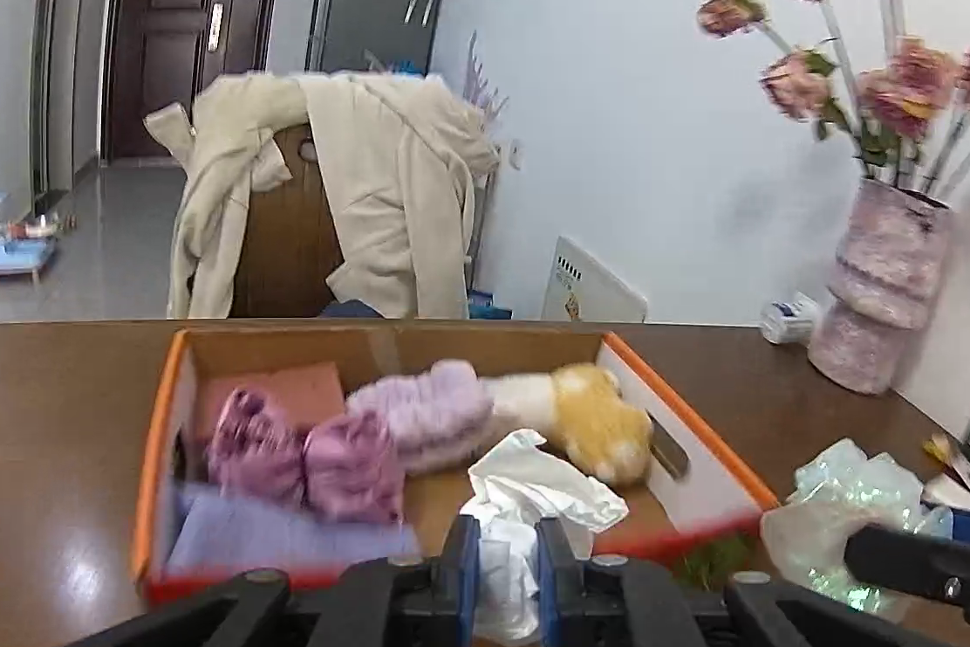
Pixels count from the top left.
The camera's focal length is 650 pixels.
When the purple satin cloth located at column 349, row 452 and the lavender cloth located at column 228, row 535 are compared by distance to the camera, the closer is the lavender cloth.
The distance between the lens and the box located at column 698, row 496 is 0.400 meters.
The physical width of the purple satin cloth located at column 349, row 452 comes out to 0.055 meters.
